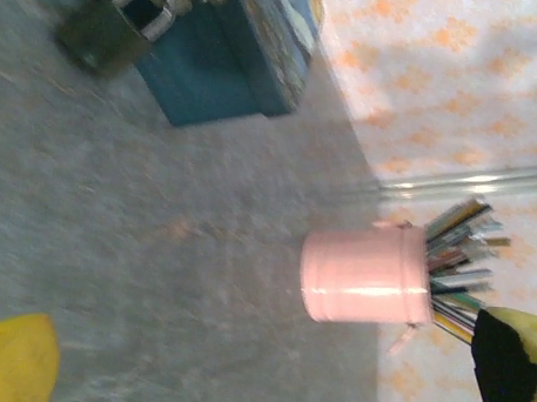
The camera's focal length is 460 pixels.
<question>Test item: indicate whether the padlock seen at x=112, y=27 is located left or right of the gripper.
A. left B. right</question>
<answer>A</answer>
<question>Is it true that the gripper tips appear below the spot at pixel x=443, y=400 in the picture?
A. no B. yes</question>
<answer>A</answer>
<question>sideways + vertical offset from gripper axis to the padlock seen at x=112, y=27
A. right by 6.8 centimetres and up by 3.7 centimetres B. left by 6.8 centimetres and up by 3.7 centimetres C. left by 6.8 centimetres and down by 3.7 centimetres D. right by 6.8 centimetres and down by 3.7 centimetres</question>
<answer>B</answer>
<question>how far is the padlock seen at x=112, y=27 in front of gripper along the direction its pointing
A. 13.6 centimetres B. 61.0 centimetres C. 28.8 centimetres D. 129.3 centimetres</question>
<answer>A</answer>
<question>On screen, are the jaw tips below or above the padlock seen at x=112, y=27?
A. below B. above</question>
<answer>A</answer>
